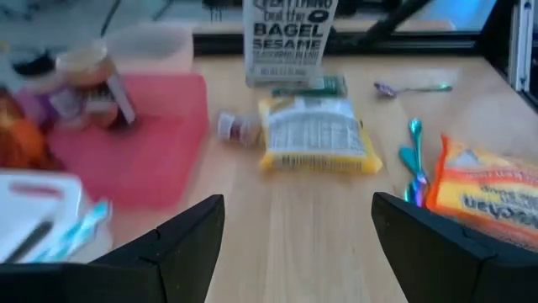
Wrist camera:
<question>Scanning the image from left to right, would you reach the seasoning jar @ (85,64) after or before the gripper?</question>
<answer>Before</answer>
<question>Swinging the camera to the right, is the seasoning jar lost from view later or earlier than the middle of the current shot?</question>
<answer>Earlier</answer>
